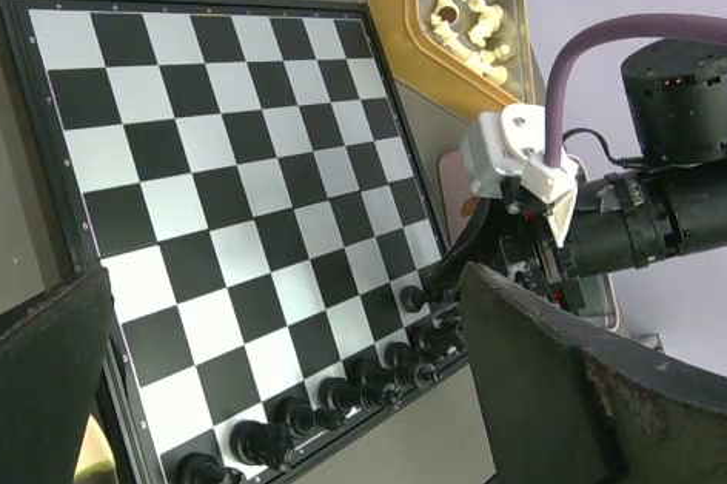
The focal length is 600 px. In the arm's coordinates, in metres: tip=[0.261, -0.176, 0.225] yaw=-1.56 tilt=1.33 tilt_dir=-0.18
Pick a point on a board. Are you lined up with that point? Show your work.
Board: at (231, 161)
Where the gripper would land if lowered straight down: (33, 367)
Gap right in the picture ≈ 0.096 m
Gap up in the picture ≈ 0.135 m
Picture right, in the arm's axes = (cos(yaw), sin(yaw)) = (cos(-1.56), sin(-1.56)) = (0.011, -1.000)
Picture up, in the arm's axes = (-sin(yaw), cos(yaw)) = (1.000, 0.011)
Move = gap right × picture right + gap up × picture up = 0.096 × (0.011, -1.000) + 0.135 × (1.000, 0.011) = (0.136, -0.095) m
New position = tip + move = (0.261, -0.176) + (0.136, -0.095) = (0.397, -0.271) m
Distance to move = √(0.136² + (-0.095)²) = 0.166 m
Lined up (within 0.02 m)? 0.166 ≥ 0.02, so no
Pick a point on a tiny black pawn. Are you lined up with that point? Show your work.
Tiny black pawn: at (338, 395)
Where the gripper would land if lowered straight down: (33, 367)
Gap right in the picture ≈ 0.179 m
Gap up in the picture ≈ -0.005 m
Picture right, in the arm's axes = (cos(yaw), sin(yaw)) = (cos(-1.56), sin(-1.56)) = (0.011, -1.000)
Picture up, in the arm's axes = (-sin(yaw), cos(yaw)) = (1.000, 0.011)
Move = gap right × picture right + gap up × picture up = 0.179 × (0.011, -1.000) + (-0.005) × (1.000, 0.011) = (-0.003, -0.179) m
New position = tip + move = (0.261, -0.176) + (-0.003, -0.179) = (0.258, -0.355) m
Distance to move = √((-0.003)² + (-0.179)²) = 0.179 m
Lined up (within 0.02 m)? 0.179 ≥ 0.02, so no
